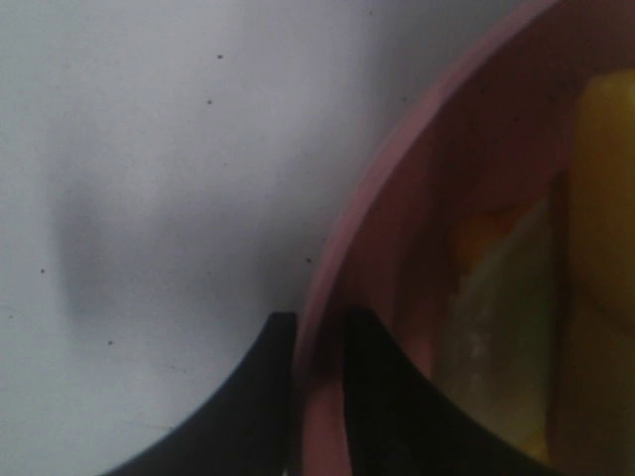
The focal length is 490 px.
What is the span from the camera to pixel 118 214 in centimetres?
11.0

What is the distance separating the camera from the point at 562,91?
10.2cm

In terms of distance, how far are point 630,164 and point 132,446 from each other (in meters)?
0.13

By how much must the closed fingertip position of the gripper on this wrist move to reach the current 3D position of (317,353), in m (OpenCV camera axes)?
(0.000, -0.003, -0.016)

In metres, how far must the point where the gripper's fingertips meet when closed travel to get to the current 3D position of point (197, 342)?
0.03

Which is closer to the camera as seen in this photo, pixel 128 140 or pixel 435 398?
pixel 435 398

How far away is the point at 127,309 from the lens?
0.12m

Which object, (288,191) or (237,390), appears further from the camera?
(288,191)

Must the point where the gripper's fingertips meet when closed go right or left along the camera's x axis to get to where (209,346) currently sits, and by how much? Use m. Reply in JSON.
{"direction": "left", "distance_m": 0.027}

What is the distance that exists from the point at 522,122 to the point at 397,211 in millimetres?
31

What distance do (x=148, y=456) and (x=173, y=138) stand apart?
6.4 centimetres

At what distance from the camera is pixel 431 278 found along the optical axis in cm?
11.1

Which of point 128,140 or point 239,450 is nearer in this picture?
point 239,450

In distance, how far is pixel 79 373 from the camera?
122 millimetres

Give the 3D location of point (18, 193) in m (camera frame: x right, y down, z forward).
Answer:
(-0.064, -0.006, 0.107)

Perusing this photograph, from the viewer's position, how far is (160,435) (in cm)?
13.0

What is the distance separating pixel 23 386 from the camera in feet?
0.40

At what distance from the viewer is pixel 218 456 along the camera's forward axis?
63 millimetres

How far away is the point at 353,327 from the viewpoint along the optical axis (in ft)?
0.34

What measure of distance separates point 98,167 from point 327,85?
52mm

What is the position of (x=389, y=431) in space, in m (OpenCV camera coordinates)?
(0.010, 0.030, 0.070)

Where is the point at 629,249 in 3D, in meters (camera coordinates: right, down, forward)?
(0.045, 0.004, 0.072)

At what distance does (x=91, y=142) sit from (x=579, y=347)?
10.2 centimetres

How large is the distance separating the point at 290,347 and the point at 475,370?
38 millimetres
